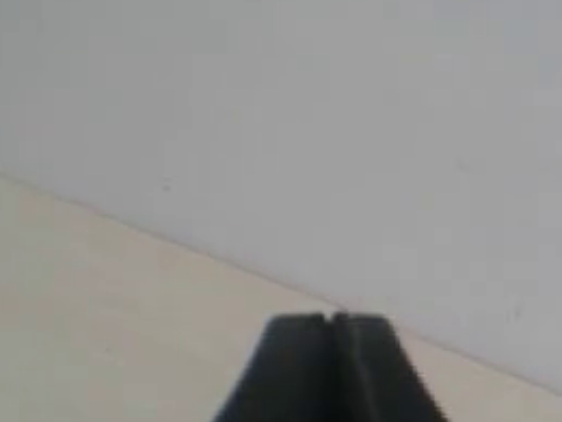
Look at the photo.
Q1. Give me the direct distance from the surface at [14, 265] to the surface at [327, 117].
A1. 0.207 m

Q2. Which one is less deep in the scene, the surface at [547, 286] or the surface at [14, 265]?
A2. The surface at [14, 265]

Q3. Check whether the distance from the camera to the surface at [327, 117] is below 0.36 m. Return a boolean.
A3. False

